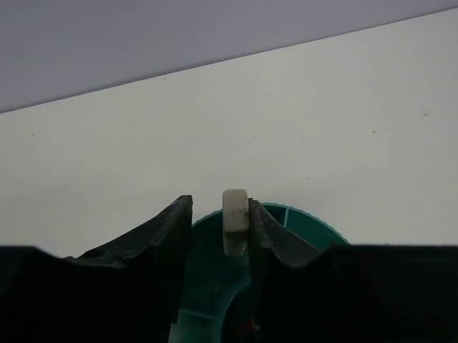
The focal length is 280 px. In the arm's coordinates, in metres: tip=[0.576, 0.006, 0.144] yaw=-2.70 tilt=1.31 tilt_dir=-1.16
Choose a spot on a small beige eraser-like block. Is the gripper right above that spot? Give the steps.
Small beige eraser-like block: pixel (236, 218)
Going straight down, the gripper lands at: (214, 219)
Error right in the image ≈ 0.008 m
Error up in the image ≈ -0.011 m
Image right, in the arm's axes = (cos(yaw), sin(yaw)) = (cos(-2.70), sin(-2.70)) = (-0.904, -0.427)
Image up, in the arm's axes = (-sin(yaw), cos(yaw)) = (0.427, -0.904)
Move = error right × image right + error up × image up = 0.008 × (-0.904, -0.427) + (-0.011) × (0.427, -0.904) = (-0.012, 0.007) m
Goal = tip + move = (0.576, 0.006) + (-0.012, 0.007) = (0.564, 0.013) m
Length of the move = √((-0.012)² + 0.007²) = 0.014 m
Lined up (within 0.02 m)? 0.014 < 0.02, so yes
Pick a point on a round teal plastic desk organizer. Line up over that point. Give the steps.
Round teal plastic desk organizer: pixel (217, 278)
Going straight down, the gripper lands at: (214, 219)
Error right in the image ≈ 0.006 m
Error up in the image ≈ -0.033 m
Image right, in the arm's axes = (cos(yaw), sin(yaw)) = (cos(-2.70), sin(-2.70)) = (-0.904, -0.427)
Image up, in the arm's axes = (-sin(yaw), cos(yaw)) = (0.427, -0.904)
Move = error right × image right + error up × image up = 0.006 × (-0.904, -0.427) + (-0.033) × (0.427, -0.904) = (-0.020, 0.027) m
Goal = tip + move = (0.576, 0.006) + (-0.020, 0.027) = (0.556, 0.033) m
Length of the move = √((-0.020)² + 0.027²) = 0.034 m
Lined up before the move (within 0.02 m)? 0.034 ≥ 0.02, so no
